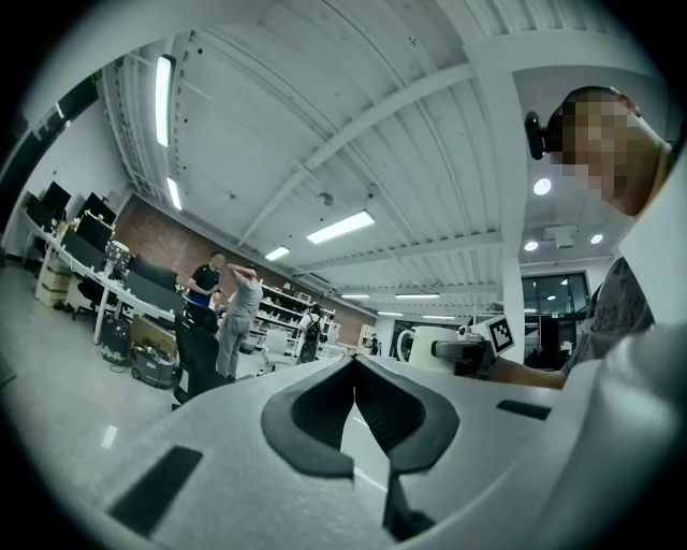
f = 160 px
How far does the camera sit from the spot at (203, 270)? Approximately 194 centimetres.
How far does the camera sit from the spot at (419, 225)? Approximately 218 centimetres.
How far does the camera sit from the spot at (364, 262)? Approximately 331 centimetres.
